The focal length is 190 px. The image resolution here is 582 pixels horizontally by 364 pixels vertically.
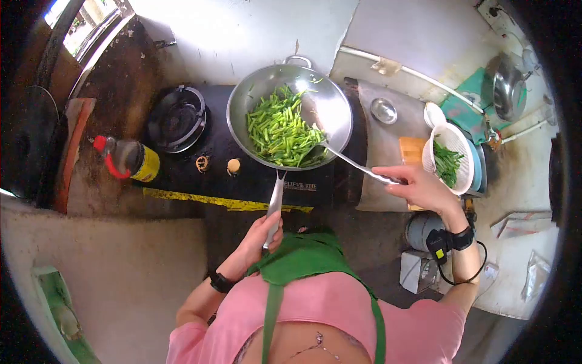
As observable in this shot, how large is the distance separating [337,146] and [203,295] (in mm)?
498

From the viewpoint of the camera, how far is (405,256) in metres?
1.170

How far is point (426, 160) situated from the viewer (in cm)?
49.8

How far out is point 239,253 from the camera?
13.69 inches

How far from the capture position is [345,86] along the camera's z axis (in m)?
0.637

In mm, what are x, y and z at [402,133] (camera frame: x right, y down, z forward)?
(453, -173, 562)

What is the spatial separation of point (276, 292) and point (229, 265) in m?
0.154

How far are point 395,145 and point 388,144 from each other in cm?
3.6

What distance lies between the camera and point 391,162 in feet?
1.813

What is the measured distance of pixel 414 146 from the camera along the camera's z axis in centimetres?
56.7

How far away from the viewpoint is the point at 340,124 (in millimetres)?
505

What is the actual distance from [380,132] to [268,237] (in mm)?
508

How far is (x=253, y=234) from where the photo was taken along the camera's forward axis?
0.360m

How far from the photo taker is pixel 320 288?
0.700 feet

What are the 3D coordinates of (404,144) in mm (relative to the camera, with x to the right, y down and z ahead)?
(458, -130, 560)

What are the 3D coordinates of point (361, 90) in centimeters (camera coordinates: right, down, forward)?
(32.1, -35.4, 61.7)
